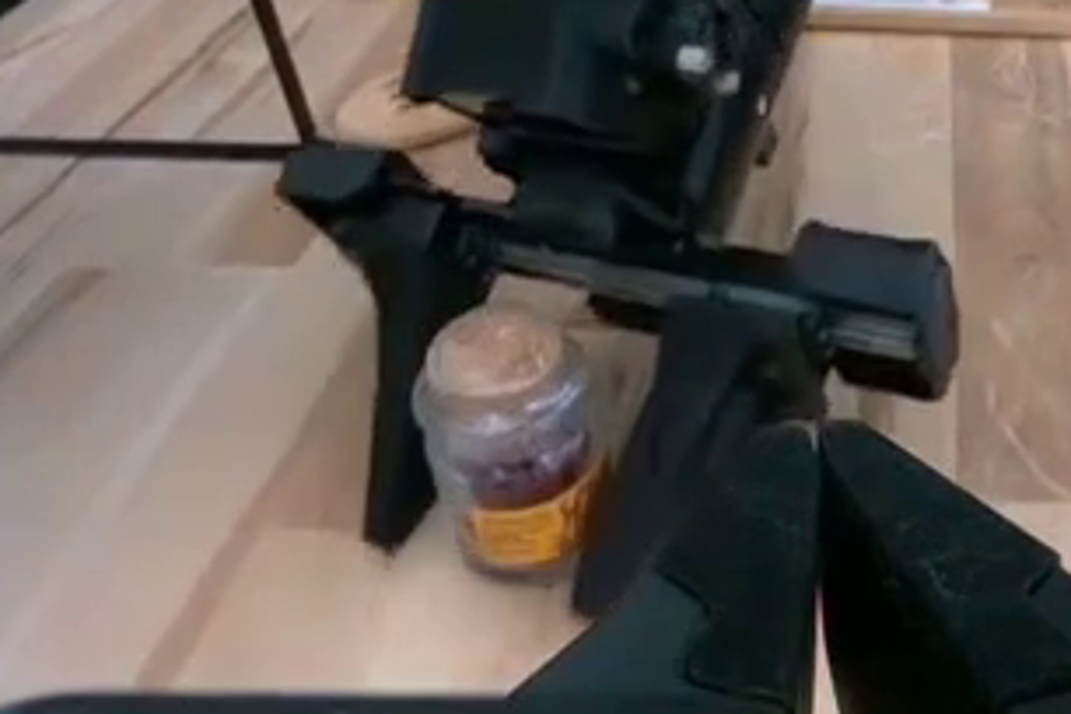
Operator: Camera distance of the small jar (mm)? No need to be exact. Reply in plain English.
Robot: The distance from the camera to the small jar is 252 mm.
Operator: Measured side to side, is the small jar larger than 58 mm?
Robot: Nope.
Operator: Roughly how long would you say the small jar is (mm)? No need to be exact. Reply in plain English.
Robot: Along its longest axis, the small jar measures 65 mm.
